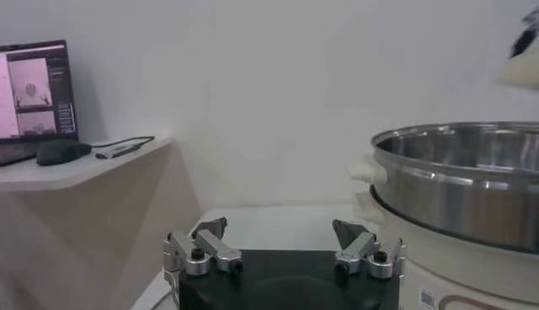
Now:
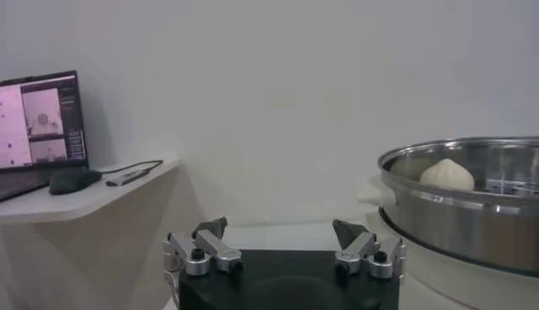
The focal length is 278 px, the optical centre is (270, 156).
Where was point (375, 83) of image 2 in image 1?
[372, 66]
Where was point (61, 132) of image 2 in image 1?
[49, 104]
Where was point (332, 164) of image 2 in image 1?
[325, 147]
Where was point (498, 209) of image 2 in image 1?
[487, 185]
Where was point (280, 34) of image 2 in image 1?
[278, 11]
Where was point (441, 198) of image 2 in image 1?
[433, 174]
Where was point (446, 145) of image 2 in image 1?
[440, 129]
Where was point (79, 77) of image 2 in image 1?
[68, 48]
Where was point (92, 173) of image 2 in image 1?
[81, 145]
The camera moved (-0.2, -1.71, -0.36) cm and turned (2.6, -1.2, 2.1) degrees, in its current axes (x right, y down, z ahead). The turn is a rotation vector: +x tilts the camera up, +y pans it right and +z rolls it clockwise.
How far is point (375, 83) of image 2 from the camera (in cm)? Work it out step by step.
Same point in image 1: (372, 66)
Lens distortion: small
Corrected for the turn = (372, 66) rotated by (-2.6, 1.2, -2.1) degrees = (374, 75)
Parallax in y = 75 - 83 = -8 px, too small to triangulate
Estimated depth ~ 65.1 cm
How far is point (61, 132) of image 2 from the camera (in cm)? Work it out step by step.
Same point in image 1: (49, 104)
Lens distortion: small
Corrected for the turn = (49, 104) rotated by (-2.6, 1.2, -2.1) degrees = (58, 125)
Parallax in y = 125 - 132 = -7 px, too small to triangulate
Estimated depth ~ 74.2 cm
